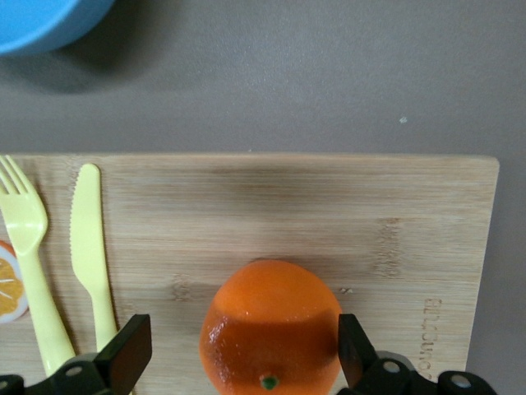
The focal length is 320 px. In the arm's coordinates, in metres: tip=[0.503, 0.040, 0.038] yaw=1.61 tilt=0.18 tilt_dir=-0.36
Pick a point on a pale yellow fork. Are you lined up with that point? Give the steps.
Pale yellow fork: at (32, 263)
Going straight down, the gripper lands at: (245, 321)
Error right in the picture ≈ -0.131 m
Error up in the picture ≈ 0.020 m
Picture right, in the arm's axes = (cos(yaw), sin(yaw)) = (cos(1.61), sin(1.61)) = (-0.039, 0.999)
Picture up, in the arm's axes = (-sin(yaw), cos(yaw)) = (-0.999, -0.039)
Move = error right × picture right + error up × picture up = -0.131 × (-0.039, 0.999) + 0.020 × (-0.999, -0.039) = (-0.015, -0.132) m
New position = tip + move = (0.503, 0.040) + (-0.015, -0.132) = (0.488, -0.092) m
Distance to move = √((-0.015)² + (-0.132)²) = 0.133 m
Lined up (within 0.02 m)? 0.133 ≥ 0.02, so no
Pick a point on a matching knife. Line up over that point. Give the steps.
Matching knife: at (91, 251)
Going straight down, the gripper lands at: (245, 321)
Error right in the picture ≈ -0.096 m
Error up in the picture ≈ 0.027 m
Picture right, in the arm's axes = (cos(yaw), sin(yaw)) = (cos(1.61), sin(1.61)) = (-0.039, 0.999)
Picture up, in the arm's axes = (-sin(yaw), cos(yaw)) = (-0.999, -0.039)
Move = error right × picture right + error up × picture up = -0.096 × (-0.039, 0.999) + 0.027 × (-0.999, -0.039) = (-0.023, -0.097) m
New position = tip + move = (0.503, 0.040) + (-0.023, -0.097) = (0.480, -0.057) m
Distance to move = √((-0.023)² + (-0.097)²) = 0.100 m
Lined up to begin with (within 0.02 m)? 0.100 ≥ 0.02, so no
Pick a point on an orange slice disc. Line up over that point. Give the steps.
Orange slice disc: at (10, 281)
Going straight down, the gripper lands at: (245, 321)
Error right in the picture ≈ -0.151 m
Error up in the picture ≈ 0.007 m
Picture right, in the arm's axes = (cos(yaw), sin(yaw)) = (cos(1.61), sin(1.61)) = (-0.039, 0.999)
Picture up, in the arm's axes = (-sin(yaw), cos(yaw)) = (-0.999, -0.039)
Move = error right × picture right + error up × picture up = -0.151 × (-0.039, 0.999) + 0.007 × (-0.999, -0.039) = (-0.001, -0.151) m
New position = tip + move = (0.503, 0.040) + (-0.001, -0.151) = (0.502, -0.111) m
Distance to move = √((-0.001)² + (-0.151)²) = 0.151 m
Lined up to begin with (within 0.02 m)? 0.151 ≥ 0.02, so no
